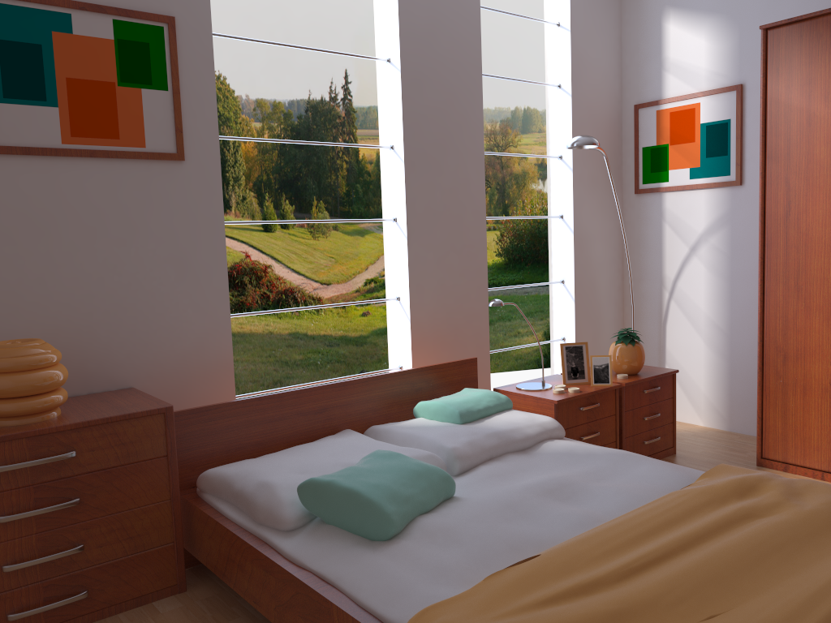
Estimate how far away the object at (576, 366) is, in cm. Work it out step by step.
Edge pixels: (573, 342), (576, 385)
Real size ~ 19.4 cm
Apparent size = sqrt((576 - 573)**2 + (385 - 342)**2) = 43 px
Focal length ~ 720 px
Depth = focal length * real size / apparent size = 720 * 19.4 / 43 = 324.8 cm
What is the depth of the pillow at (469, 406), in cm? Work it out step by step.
Edge pixels: (416, 417), (500, 393)
Real size ~ 36.2 cm
Apparent size = sqrt((500 - 416)**2 + (417 - 393)**2) = 87 px
Depth = focal length * real size / apparent size = 720 * 36.2 / 87 = 299.6 cm
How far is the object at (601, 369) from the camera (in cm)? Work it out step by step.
Edge pixels: (600, 355), (601, 385)
Real size ~ 13.6 cm
Apparent size = sqrt((601 - 600)**2 + (385 - 355)**2) = 30 px
Depth = focal length * real size / apparent size = 720 * 13.6 / 30 = 326.4 cm
